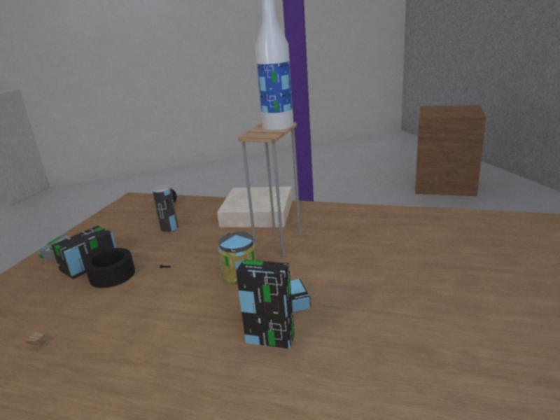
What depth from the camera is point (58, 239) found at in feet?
4.069

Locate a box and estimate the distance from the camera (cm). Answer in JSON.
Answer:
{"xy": [81, 250], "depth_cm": 109.2}

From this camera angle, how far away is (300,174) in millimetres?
2256

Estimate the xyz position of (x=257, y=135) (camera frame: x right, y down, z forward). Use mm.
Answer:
(-52, -171, 1014)

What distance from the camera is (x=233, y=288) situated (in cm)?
100.3

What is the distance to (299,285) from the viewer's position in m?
0.943

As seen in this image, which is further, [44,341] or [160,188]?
[160,188]

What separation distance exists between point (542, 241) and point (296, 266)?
2.001 feet

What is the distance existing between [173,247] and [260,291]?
506 millimetres

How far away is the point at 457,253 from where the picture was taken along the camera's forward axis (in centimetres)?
106.7

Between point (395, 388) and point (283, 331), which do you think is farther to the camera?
point (283, 331)

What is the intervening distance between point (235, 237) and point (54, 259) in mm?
537

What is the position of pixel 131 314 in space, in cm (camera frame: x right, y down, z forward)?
(-31.5, 22.3, 94.1)

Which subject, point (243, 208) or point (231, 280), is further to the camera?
point (243, 208)

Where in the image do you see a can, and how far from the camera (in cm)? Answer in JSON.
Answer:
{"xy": [165, 208], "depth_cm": 125.7}

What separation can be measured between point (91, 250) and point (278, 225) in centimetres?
49.8

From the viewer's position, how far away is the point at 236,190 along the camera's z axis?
4.679 feet

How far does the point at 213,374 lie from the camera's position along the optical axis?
2.512 feet

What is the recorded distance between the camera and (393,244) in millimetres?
1127
